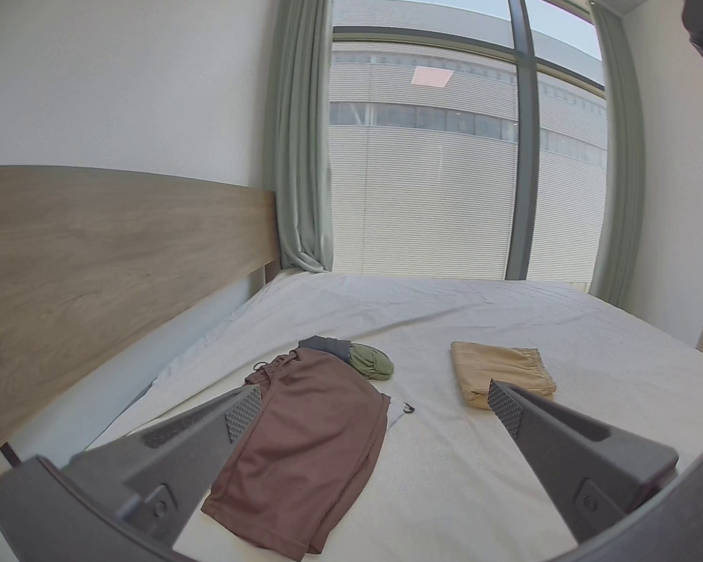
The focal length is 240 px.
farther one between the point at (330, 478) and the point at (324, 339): the point at (324, 339)
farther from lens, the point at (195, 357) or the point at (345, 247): the point at (345, 247)
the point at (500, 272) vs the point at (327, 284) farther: the point at (500, 272)
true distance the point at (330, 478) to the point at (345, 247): 1.4 m
